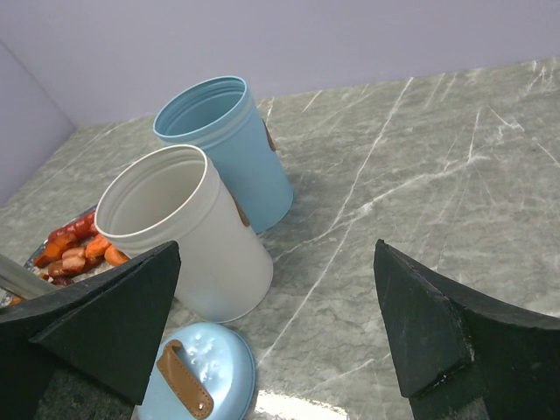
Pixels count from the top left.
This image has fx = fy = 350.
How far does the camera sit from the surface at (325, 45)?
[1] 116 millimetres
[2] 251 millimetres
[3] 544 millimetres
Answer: [3] 544 millimetres
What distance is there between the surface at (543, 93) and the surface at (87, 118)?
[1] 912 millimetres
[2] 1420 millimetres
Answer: [1] 912 millimetres
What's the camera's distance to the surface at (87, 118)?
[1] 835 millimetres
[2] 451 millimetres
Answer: [1] 835 millimetres
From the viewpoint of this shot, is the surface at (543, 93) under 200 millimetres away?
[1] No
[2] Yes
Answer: [1] No
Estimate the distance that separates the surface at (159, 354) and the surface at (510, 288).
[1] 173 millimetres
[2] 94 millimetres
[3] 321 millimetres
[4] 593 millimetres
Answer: [3] 321 millimetres
